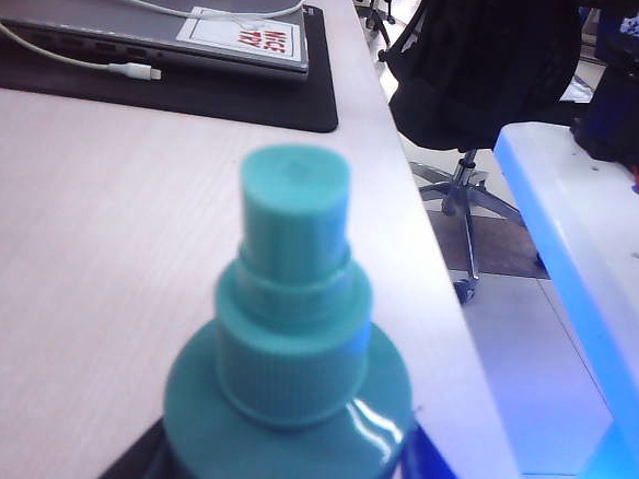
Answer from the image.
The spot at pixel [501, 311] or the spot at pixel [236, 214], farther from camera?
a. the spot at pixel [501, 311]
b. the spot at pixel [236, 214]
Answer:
a. the spot at pixel [501, 311]
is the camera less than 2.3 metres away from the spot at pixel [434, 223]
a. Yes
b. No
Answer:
a. Yes
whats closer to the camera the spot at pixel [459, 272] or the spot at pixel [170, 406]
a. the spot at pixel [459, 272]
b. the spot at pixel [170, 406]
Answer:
b. the spot at pixel [170, 406]
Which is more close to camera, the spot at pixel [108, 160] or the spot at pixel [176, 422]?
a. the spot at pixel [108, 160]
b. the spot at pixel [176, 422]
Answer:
b. the spot at pixel [176, 422]
